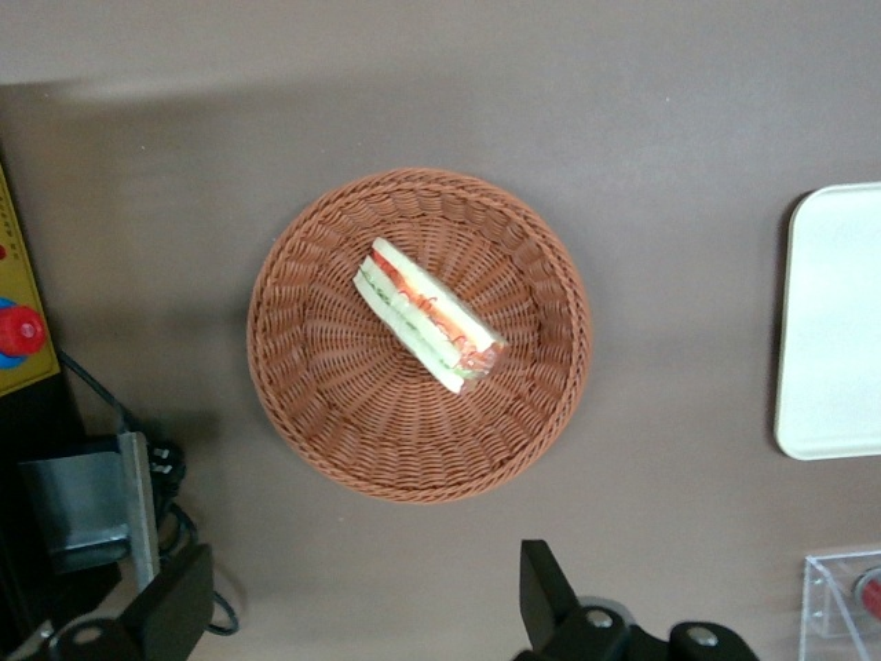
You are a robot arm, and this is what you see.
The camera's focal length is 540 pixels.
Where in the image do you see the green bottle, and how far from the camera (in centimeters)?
Not visible
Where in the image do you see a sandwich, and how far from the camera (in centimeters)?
(428, 335), 39.7 centimetres
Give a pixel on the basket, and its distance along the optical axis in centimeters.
(318, 415), 49.9 centimetres
